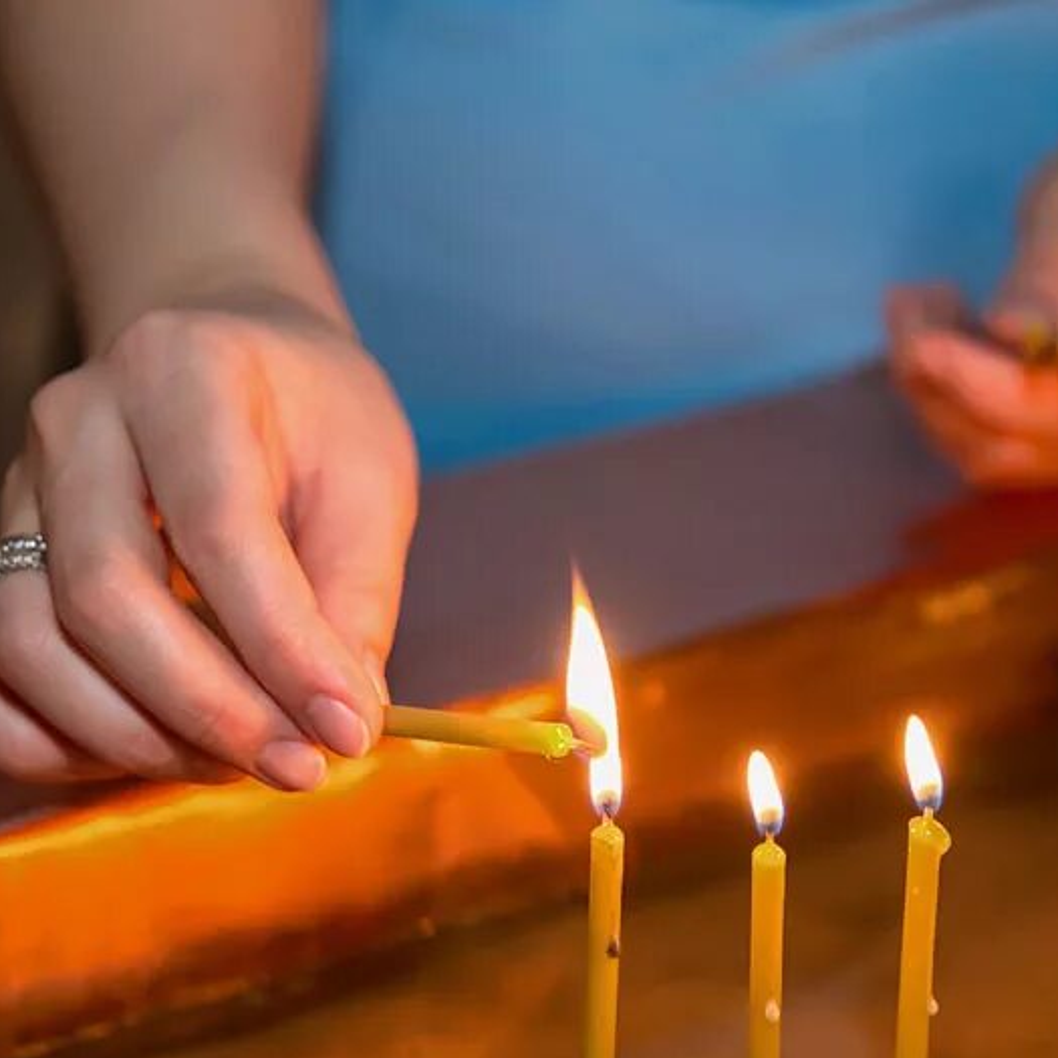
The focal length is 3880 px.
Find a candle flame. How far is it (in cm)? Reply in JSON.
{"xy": [593, 700], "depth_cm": 76.5}
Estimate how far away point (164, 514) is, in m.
0.842
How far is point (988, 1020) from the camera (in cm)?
90.8
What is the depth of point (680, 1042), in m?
0.903
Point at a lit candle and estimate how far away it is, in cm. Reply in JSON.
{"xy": [601, 978], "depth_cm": 75.9}
